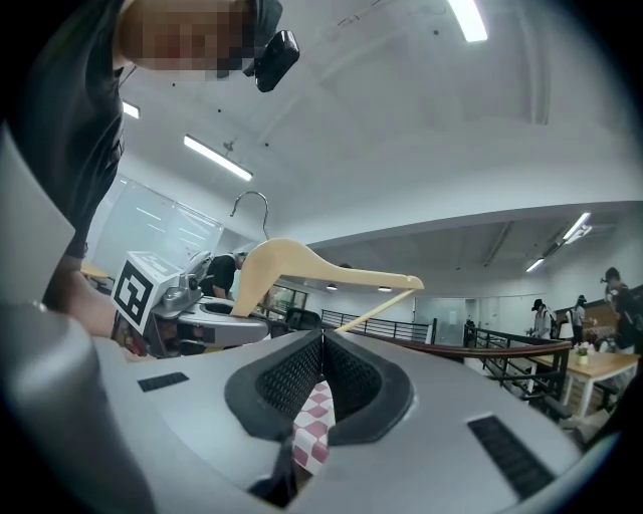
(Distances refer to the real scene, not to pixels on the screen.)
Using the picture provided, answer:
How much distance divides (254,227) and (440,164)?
12.159ft

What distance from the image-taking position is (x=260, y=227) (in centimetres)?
350.6

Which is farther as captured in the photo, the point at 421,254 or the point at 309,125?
the point at 421,254

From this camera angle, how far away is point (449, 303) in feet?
15.062

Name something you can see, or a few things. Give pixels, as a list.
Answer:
- hanger (301,264)

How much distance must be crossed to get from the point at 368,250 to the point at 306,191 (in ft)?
9.311

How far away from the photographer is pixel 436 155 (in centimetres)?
149.1

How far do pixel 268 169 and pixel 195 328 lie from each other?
3.627 m

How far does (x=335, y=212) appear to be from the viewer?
2.402 metres

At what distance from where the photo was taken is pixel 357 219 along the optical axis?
6.664 ft

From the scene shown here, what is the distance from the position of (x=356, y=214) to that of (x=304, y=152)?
1.694 m

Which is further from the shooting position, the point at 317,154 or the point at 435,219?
the point at 317,154

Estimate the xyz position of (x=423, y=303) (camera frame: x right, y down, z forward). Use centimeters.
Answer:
(402.6, 191.0, 521.7)

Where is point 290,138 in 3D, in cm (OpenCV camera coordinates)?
(-57.6, -216.0, 232.4)

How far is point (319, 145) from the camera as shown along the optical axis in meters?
2.394

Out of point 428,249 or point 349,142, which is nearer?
point 349,142

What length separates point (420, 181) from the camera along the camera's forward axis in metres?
1.567

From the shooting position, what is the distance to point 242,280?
0.542ft
